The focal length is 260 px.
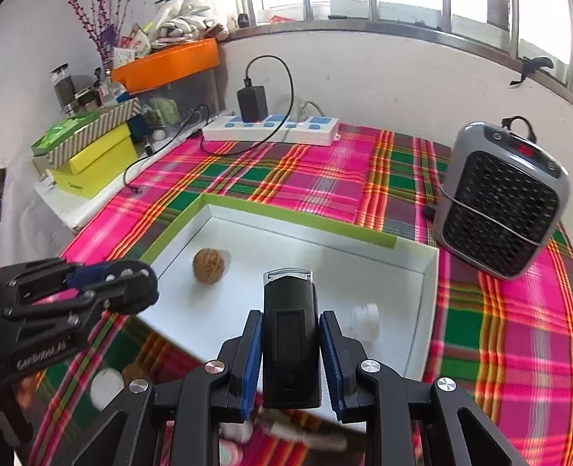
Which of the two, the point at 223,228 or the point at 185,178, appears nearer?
the point at 223,228

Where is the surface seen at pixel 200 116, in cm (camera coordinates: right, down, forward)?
(-21.1, -29.3, 56.1)

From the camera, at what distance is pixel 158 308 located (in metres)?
0.205

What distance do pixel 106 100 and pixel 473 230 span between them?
2.583 feet

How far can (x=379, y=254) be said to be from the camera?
0.210 meters

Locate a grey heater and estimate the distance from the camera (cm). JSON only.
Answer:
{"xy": [502, 200], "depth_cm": 14.7}

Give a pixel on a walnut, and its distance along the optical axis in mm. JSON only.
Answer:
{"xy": [209, 265], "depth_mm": 209}

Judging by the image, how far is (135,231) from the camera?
0.963ft

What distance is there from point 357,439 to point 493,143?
231mm

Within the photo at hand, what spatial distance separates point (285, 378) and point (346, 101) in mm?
528

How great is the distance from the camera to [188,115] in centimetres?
53.4

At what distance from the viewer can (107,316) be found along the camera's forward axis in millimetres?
205

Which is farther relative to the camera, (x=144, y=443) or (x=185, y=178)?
(x=185, y=178)

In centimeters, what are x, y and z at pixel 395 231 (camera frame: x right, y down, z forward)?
(11.2, -0.3, 24.8)

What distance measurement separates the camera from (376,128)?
48.0 cm

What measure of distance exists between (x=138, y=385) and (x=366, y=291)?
0.180m

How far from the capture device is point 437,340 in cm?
16.1

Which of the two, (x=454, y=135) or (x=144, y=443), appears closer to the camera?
(x=144, y=443)

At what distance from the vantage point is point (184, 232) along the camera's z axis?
251 millimetres

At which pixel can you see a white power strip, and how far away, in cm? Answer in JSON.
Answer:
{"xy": [270, 128], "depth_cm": 41.0}
